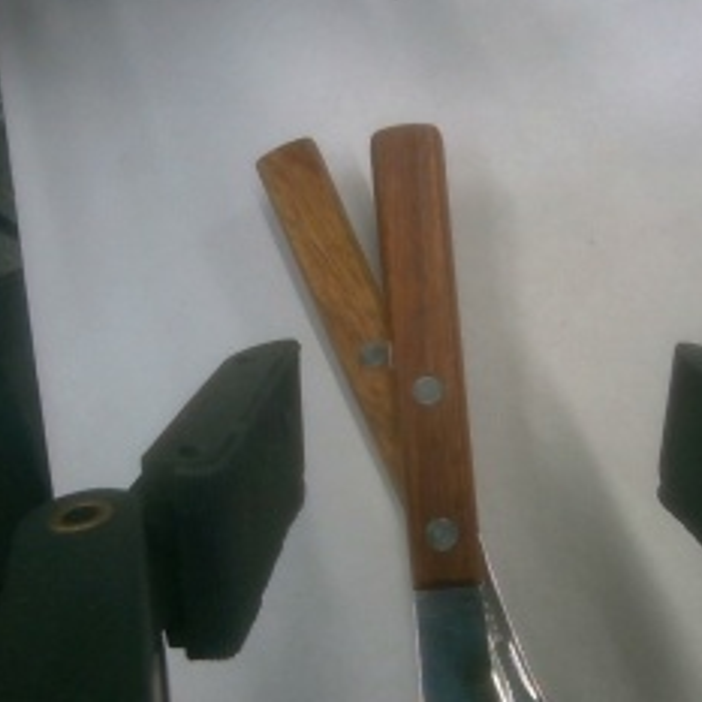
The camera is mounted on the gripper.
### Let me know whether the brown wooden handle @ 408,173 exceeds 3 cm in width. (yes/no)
No.

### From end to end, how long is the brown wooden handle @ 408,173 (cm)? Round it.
10 cm.

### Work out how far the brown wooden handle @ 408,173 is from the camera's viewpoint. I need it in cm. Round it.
14 cm.

